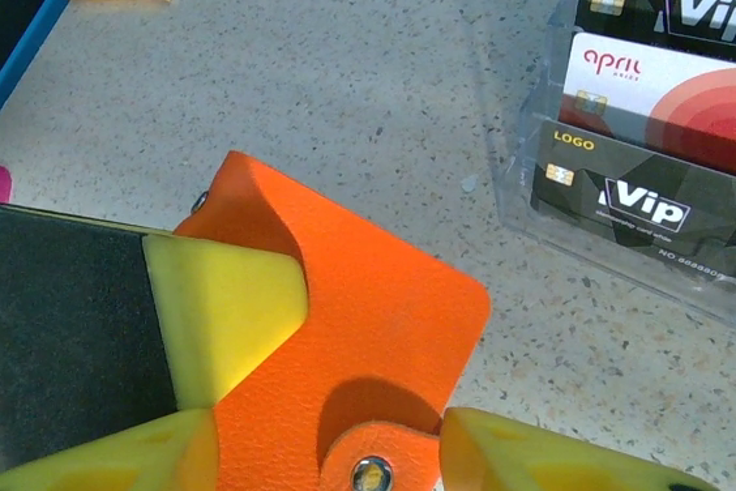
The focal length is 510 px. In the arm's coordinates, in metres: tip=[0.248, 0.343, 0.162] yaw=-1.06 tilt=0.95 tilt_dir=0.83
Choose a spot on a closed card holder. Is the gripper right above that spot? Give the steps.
Closed card holder: pixel (358, 320)
Spot straight below the gripper: (368, 441)
Gap right in the picture ~ 0.000 m
Gap up in the picture ~ 0.025 m
Picture right, in the arm's axes = (cos(yaw), sin(yaw)) = (cos(-1.06), sin(-1.06)) = (0.489, -0.872)
Picture up, in the arm's axes = (-sin(yaw), cos(yaw)) = (0.872, 0.489)
Move = gap right * picture right + gap up * picture up = 0.000 * (0.489, -0.872) + 0.025 * (0.872, 0.489) = (0.022, 0.012) m
Goal = tip + move = (0.248, 0.343) + (0.022, 0.012) = (0.270, 0.355) m
Length of the move = sqrt(0.022**2 + 0.012**2) = 0.025 m
Lined up (within 0.02 m)? 0.025 >= 0.02, so no
